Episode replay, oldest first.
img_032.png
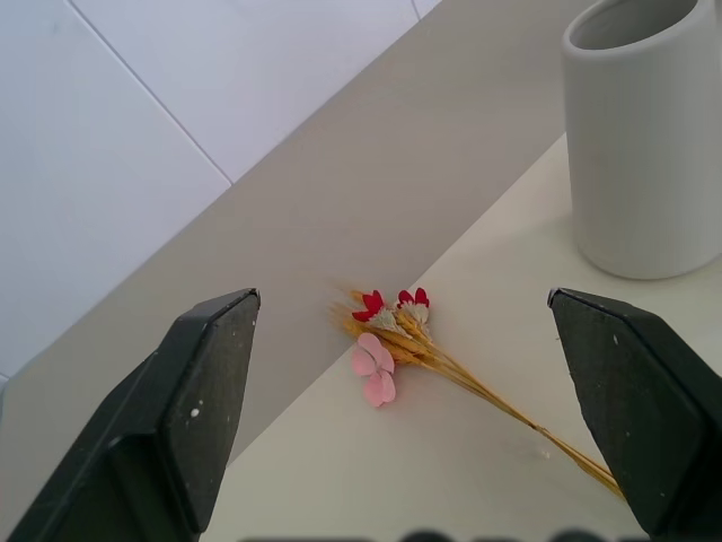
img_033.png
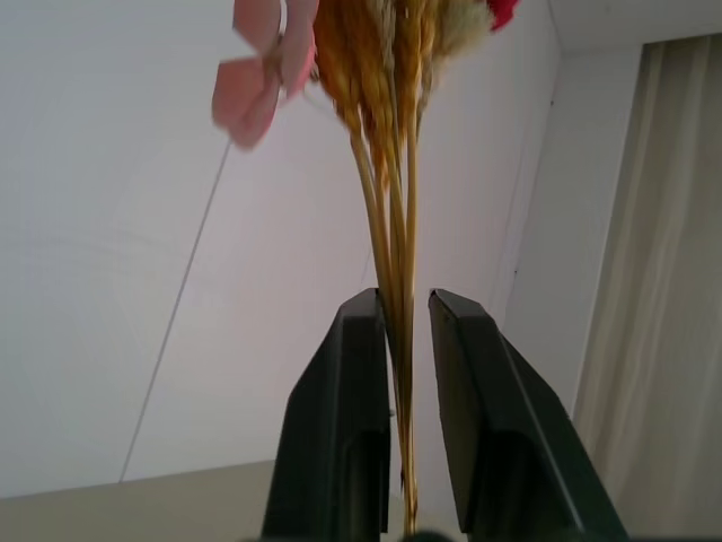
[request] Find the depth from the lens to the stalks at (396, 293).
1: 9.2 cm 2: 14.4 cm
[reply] 1: 9.2 cm
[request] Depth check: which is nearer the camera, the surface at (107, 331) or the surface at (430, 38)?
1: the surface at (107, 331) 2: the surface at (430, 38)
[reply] 2: the surface at (430, 38)
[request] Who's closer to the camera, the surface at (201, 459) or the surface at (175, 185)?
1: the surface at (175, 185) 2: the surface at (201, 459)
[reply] 1: the surface at (175, 185)
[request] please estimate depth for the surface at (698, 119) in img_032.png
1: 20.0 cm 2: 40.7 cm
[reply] 1: 20.0 cm
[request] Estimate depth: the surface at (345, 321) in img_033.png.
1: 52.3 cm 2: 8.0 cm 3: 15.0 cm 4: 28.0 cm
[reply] 2: 8.0 cm
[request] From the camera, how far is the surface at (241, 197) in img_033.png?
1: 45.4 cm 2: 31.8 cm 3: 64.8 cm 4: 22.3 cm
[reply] 3: 64.8 cm
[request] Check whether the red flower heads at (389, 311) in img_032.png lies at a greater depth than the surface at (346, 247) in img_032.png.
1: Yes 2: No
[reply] 2: No
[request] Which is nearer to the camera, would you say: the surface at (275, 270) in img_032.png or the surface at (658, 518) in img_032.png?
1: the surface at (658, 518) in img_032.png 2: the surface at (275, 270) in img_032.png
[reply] 1: the surface at (658, 518) in img_032.png
